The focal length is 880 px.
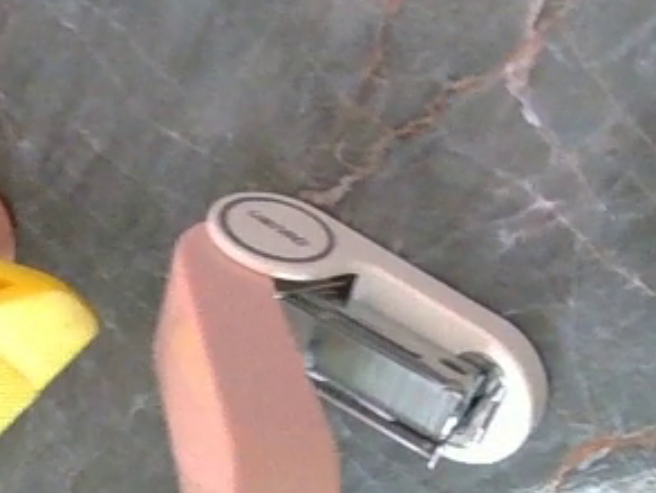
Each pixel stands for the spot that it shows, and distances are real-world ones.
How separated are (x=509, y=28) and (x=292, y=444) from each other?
7.2 centimetres

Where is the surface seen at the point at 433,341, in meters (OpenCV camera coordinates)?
(0.018, 0.017, 0.154)

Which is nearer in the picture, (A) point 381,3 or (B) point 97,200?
(A) point 381,3

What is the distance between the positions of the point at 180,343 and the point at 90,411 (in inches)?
3.82

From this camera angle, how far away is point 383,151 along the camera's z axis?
15.6 cm

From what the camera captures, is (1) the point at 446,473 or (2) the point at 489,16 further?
(1) the point at 446,473

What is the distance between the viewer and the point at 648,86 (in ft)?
0.422

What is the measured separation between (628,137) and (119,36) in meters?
0.104

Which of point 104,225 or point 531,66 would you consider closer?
point 531,66

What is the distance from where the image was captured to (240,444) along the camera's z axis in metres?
0.116

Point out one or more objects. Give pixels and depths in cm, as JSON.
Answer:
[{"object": "stapler", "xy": [350, 361], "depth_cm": 15.4}, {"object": "metal channel", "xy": [406, 377], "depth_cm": 14.9}]

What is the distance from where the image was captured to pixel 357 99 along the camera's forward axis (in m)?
0.156

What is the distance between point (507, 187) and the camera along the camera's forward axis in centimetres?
14.5

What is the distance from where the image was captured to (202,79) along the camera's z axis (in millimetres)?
173

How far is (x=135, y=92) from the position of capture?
18.4 centimetres

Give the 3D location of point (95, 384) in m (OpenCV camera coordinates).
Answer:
(-0.059, 0.035, 0.220)

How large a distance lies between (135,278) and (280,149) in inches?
2.16

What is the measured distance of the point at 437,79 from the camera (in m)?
0.146
